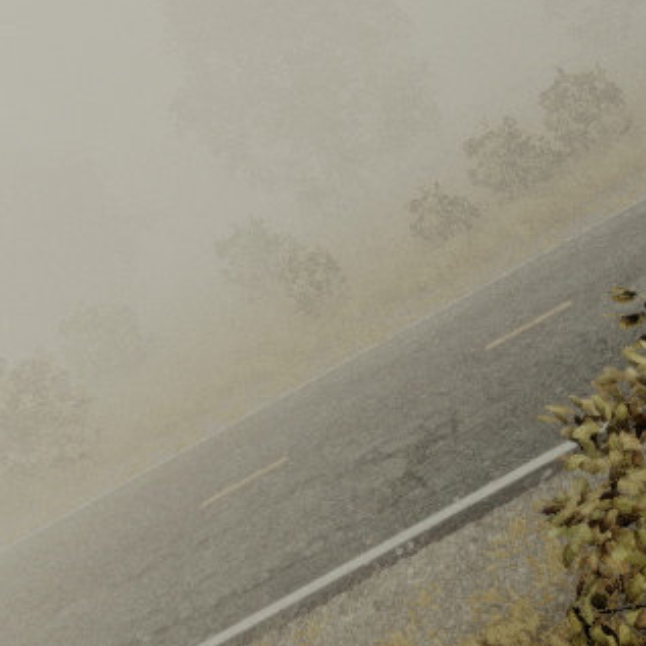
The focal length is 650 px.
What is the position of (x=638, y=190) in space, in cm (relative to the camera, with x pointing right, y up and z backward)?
(803, 334, -1531)

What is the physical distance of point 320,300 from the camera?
2180cm

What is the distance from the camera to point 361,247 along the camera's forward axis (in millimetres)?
26995

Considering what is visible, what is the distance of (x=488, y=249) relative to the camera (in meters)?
16.9

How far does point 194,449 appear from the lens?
16058 millimetres

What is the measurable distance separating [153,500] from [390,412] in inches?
220

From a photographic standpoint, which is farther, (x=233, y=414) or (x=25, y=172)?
(x=25, y=172)

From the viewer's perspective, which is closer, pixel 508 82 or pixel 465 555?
pixel 465 555

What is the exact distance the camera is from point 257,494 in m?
11.9

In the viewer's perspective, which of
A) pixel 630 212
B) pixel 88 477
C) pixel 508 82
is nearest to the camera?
pixel 630 212

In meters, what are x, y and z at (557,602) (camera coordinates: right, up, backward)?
(2.34, -2.72, -6.57)

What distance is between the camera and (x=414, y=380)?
483 inches

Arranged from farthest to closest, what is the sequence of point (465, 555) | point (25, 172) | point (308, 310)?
point (25, 172) → point (308, 310) → point (465, 555)

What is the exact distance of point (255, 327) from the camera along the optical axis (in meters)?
24.1

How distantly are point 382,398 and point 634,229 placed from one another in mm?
6274

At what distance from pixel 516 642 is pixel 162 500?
369 inches

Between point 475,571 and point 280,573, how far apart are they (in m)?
3.02

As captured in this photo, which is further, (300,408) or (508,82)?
(508,82)

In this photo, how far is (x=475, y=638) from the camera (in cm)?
683

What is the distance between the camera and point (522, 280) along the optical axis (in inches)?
541

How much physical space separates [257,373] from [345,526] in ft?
32.7
